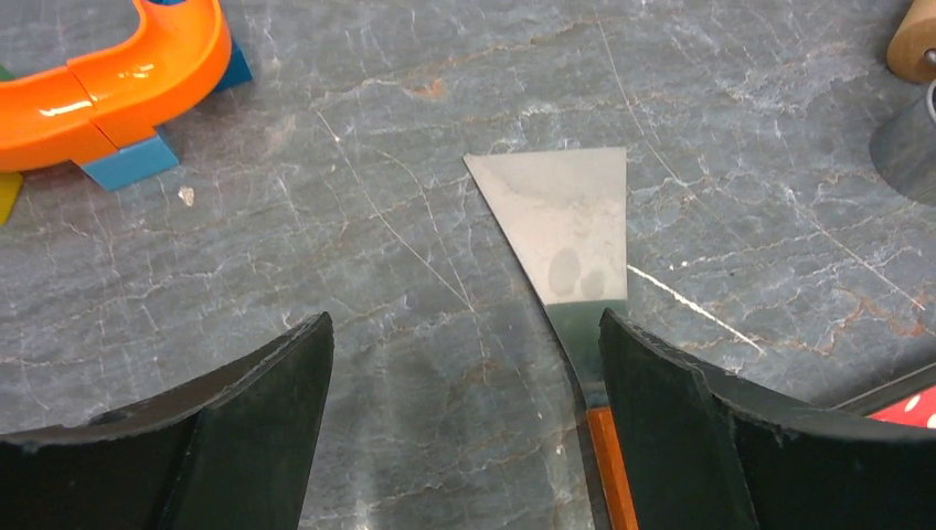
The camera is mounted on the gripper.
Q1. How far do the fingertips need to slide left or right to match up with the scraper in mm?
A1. Roughly 40 millimetres to the right for the scraper.

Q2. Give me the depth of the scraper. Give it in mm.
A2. It's roughly 228 millimetres from the lens.

